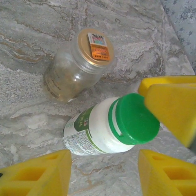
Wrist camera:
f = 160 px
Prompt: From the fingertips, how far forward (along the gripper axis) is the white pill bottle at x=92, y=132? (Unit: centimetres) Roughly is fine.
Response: 4 centimetres.

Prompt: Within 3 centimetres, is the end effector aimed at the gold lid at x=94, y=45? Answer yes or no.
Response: No.

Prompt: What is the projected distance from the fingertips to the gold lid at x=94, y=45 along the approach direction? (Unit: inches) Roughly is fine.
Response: 3 inches.

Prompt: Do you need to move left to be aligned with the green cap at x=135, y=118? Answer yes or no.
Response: No.

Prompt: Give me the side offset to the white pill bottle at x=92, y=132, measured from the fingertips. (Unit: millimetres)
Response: Left: 10 millimetres.

